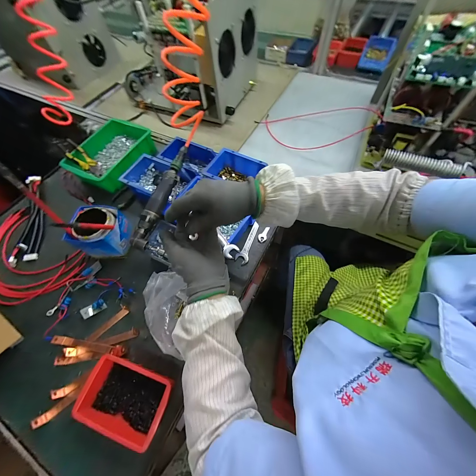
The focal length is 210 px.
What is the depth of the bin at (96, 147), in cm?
66.0
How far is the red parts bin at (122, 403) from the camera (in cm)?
37.0
